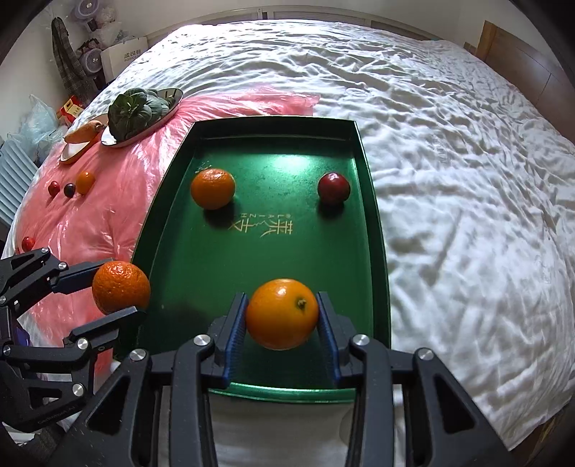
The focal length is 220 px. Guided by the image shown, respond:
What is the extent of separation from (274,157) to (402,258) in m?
0.185

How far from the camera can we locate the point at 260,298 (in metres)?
0.103

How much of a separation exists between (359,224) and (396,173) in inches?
3.57

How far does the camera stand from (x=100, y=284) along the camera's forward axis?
101 millimetres

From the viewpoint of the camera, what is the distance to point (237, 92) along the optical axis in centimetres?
32.0

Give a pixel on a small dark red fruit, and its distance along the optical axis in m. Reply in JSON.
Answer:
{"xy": [334, 188], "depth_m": 0.200}

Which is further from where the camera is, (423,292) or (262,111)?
(262,111)

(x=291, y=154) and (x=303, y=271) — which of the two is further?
(x=291, y=154)

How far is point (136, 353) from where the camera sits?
0.206 ft

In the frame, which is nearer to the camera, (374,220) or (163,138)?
(374,220)

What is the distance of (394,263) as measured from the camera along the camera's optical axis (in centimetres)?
18.8

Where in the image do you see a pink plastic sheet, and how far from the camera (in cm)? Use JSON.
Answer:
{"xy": [107, 215], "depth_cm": 21.8}

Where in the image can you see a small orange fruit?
(85, 181)

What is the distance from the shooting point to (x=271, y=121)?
258 millimetres

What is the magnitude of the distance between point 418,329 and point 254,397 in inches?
5.64

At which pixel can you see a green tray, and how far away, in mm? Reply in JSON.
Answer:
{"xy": [258, 266], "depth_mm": 195}

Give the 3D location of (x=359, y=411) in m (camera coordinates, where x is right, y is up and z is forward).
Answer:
(0.023, -0.050, 0.048)

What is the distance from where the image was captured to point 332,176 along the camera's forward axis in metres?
0.203

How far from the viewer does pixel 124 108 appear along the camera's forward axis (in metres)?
0.253

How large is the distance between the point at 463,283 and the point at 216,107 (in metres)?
0.412

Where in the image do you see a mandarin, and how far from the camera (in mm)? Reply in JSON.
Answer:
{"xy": [212, 189], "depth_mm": 197}

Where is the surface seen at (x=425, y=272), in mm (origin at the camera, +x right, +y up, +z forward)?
(137, -30, 177)

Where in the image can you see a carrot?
(83, 131)
